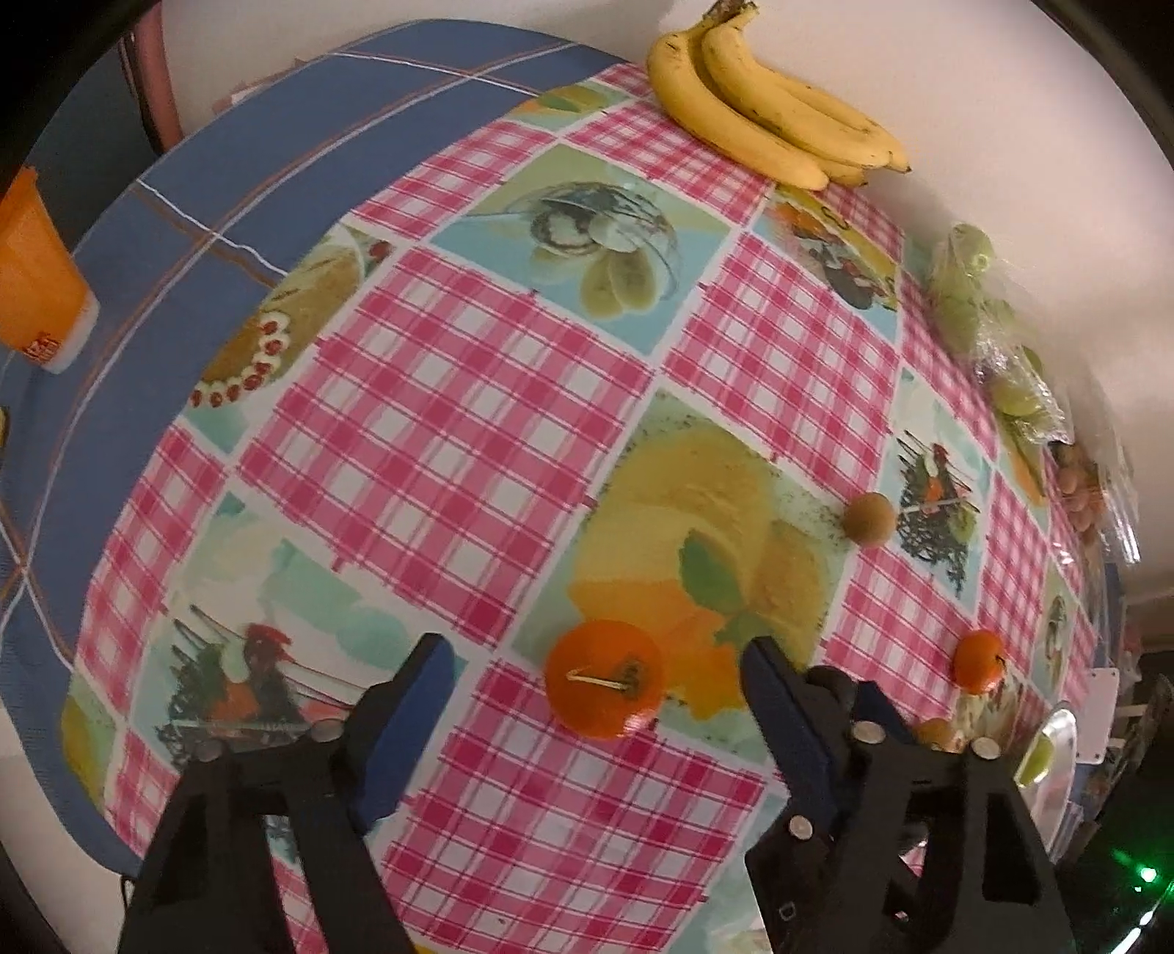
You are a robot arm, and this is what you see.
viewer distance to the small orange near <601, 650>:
5in
